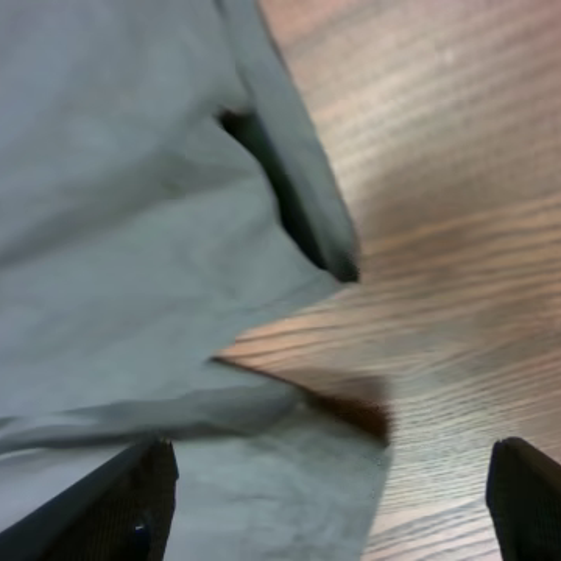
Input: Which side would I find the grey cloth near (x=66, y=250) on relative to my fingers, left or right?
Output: Going by the photo, left.
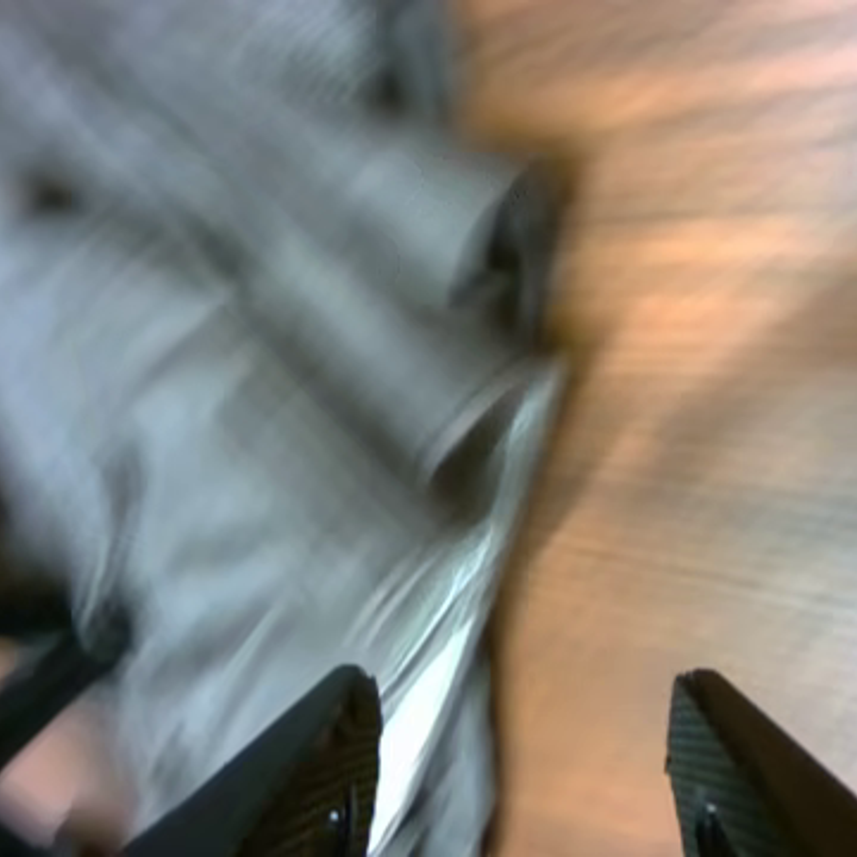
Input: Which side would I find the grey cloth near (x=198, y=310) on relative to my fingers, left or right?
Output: Going by the photo, left.
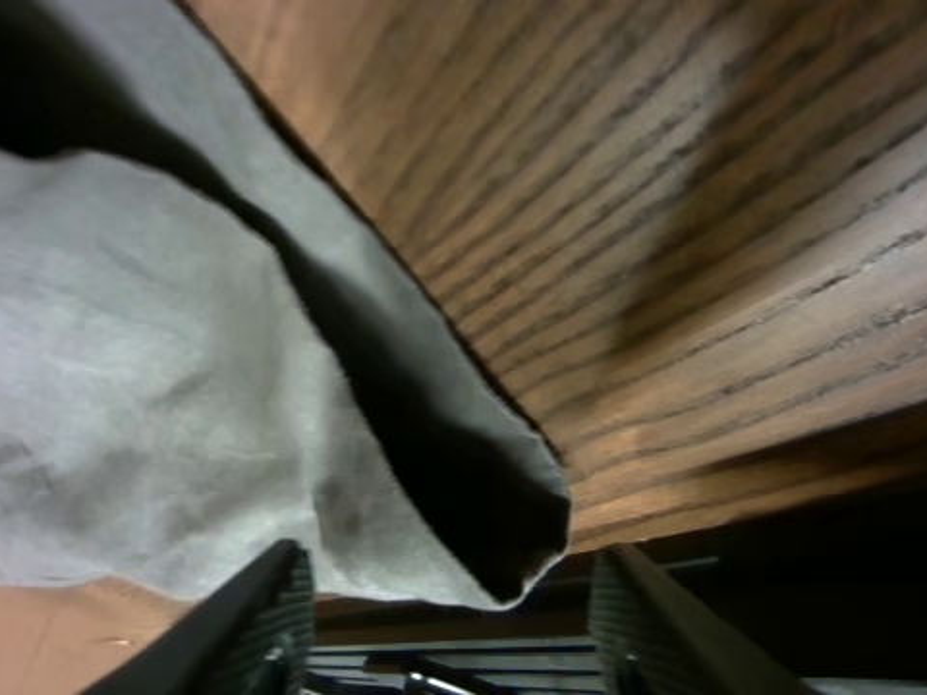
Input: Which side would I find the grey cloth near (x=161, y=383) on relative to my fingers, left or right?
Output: Going by the photo, left.
